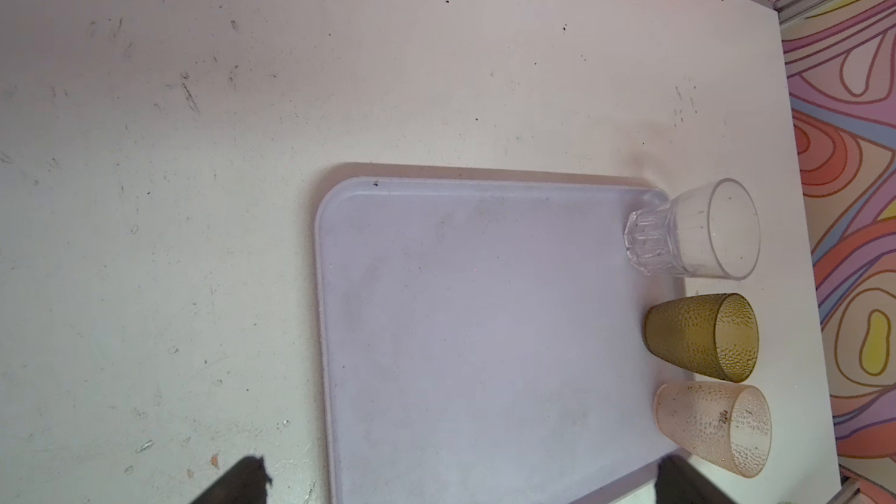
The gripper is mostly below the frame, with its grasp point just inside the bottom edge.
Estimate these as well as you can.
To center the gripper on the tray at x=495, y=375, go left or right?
Right.
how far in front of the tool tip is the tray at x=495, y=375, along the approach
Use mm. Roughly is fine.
Approx. 183 mm.
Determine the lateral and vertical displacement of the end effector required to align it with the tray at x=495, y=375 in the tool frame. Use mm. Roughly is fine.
29 mm to the right; 138 mm down.
